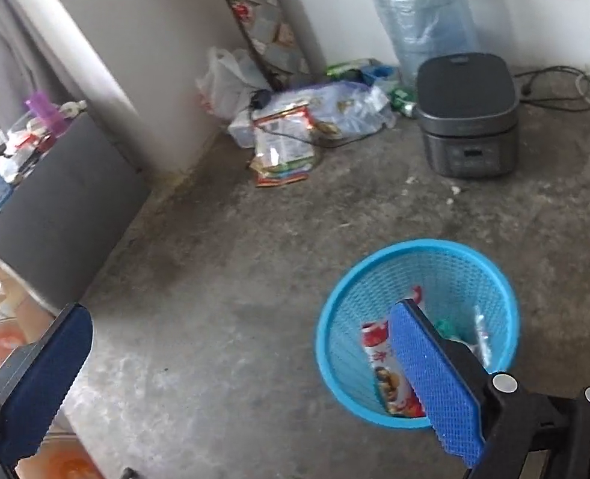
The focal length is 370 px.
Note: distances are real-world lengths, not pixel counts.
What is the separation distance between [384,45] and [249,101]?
1.732ft

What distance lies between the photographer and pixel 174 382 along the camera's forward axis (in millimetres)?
748

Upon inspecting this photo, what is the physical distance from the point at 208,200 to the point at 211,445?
2.420 ft

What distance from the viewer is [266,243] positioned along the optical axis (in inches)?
36.35

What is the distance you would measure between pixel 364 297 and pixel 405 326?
42.0 cm

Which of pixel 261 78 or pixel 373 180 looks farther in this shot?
pixel 261 78

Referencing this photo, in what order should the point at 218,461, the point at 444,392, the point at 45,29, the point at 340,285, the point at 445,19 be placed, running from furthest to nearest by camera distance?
the point at 45,29 → the point at 445,19 → the point at 218,461 → the point at 340,285 → the point at 444,392

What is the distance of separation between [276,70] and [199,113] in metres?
0.333

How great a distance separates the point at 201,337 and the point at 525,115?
1.018 metres

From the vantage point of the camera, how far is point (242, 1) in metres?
1.051

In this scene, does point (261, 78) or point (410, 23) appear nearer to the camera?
point (410, 23)

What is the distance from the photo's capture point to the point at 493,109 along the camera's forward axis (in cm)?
62.8

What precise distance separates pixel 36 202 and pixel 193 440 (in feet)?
2.654

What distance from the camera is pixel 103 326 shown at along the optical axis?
3.086ft

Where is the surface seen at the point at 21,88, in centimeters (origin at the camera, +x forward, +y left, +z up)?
(103.6, 103.2, 56.6)

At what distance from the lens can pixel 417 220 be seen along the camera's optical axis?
31.14 inches

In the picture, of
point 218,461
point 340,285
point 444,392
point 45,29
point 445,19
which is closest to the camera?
point 444,392

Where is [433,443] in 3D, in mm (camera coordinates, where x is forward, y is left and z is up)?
(504, -234, -330)

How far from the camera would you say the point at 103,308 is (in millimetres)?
988

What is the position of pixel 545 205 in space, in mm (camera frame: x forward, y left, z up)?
(669, -553, 59)

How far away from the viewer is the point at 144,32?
1020 mm

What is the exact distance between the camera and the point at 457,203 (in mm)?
771
